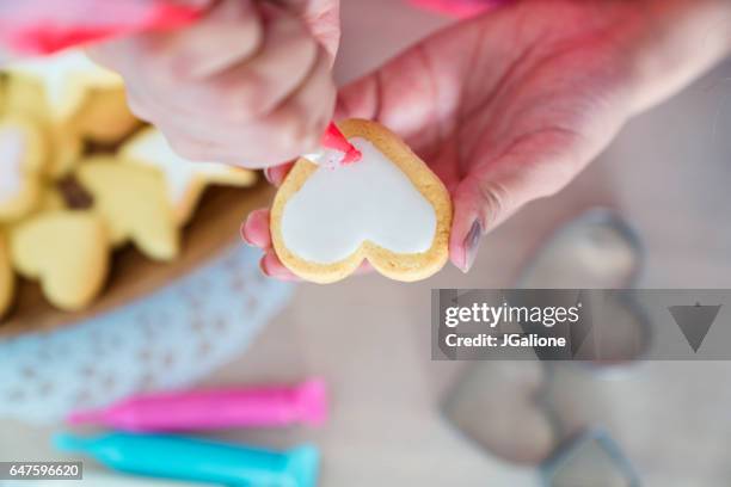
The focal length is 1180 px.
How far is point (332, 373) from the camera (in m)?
0.534
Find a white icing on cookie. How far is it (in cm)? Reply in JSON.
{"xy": [357, 210], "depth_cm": 38.4}
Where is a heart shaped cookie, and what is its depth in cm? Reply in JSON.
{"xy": [362, 213], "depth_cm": 38.3}
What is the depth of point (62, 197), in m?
0.518
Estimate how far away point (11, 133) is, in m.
0.493
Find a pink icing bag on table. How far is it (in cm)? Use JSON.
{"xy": [214, 410], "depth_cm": 52.5}
